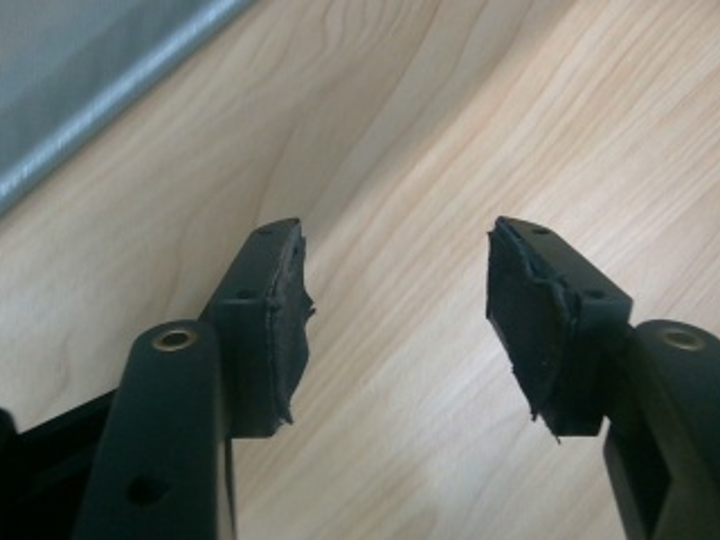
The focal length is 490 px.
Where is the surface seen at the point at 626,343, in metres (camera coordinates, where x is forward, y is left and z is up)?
(0.078, -0.043, -0.012)

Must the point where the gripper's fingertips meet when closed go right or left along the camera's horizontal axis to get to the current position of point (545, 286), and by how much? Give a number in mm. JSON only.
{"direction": "right", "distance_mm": 22}

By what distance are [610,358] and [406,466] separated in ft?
0.354

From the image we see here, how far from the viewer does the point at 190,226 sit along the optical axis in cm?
17.7

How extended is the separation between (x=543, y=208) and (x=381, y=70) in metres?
0.082

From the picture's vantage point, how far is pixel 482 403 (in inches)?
6.86

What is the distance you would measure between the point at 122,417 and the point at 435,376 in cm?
12.9

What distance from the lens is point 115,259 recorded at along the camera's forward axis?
0.572 feet

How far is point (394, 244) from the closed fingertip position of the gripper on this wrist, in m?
0.070

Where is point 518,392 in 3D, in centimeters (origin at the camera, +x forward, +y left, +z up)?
(17.5, -5.7, -4.4)

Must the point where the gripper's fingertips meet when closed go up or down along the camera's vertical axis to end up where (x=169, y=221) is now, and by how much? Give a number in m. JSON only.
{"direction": "up", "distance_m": 0.020}

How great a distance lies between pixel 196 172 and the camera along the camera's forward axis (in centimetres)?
18.0

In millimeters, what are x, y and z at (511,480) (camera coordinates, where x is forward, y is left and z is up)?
(171, -54, -74)

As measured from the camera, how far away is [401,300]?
178 millimetres

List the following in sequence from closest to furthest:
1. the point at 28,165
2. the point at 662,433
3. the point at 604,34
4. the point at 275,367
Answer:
the point at 662,433
the point at 275,367
the point at 28,165
the point at 604,34

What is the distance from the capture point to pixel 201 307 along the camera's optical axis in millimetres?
174

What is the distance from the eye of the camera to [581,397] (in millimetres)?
83

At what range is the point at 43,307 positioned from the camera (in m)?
0.171

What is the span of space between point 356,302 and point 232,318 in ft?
0.323

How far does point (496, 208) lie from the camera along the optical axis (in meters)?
0.184

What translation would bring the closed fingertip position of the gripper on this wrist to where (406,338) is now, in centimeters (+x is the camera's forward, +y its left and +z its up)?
(6.5, -0.6, -2.3)

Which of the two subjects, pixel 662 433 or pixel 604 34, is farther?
pixel 604 34

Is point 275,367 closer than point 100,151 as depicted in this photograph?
Yes

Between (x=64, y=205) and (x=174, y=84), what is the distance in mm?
60

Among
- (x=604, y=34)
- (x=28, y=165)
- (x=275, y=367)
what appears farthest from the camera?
(x=604, y=34)

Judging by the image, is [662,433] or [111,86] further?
[111,86]

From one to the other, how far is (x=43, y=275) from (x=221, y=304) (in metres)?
0.128
